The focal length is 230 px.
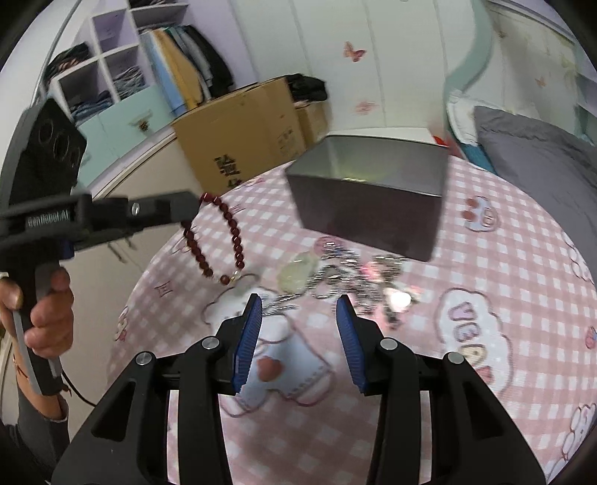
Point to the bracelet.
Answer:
[224,239]

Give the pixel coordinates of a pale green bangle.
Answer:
(299, 274)

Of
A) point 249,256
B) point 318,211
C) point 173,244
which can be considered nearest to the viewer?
point 318,211

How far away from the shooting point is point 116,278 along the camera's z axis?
677 mm

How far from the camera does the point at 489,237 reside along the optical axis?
0.166 m

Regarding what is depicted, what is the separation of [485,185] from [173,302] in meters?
0.397

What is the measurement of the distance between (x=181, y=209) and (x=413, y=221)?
0.513 feet

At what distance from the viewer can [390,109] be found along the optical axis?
110.3cm

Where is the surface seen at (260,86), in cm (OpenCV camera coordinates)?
(-13.1, -56.2, 67.9)

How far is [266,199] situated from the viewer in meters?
0.306

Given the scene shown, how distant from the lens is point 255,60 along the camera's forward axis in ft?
3.508

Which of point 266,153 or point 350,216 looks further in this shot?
point 266,153

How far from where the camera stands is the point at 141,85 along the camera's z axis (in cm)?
73.5

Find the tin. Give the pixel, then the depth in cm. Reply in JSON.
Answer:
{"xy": [369, 202], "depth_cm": 16.7}

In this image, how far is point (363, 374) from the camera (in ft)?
0.214

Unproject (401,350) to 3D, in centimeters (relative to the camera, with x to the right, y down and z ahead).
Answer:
(3.8, 3.9, 7.1)

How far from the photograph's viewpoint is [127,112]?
0.676 m

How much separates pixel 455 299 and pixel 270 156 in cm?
78.1

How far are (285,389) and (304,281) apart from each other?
0.300 feet

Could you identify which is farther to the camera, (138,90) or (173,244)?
(138,90)
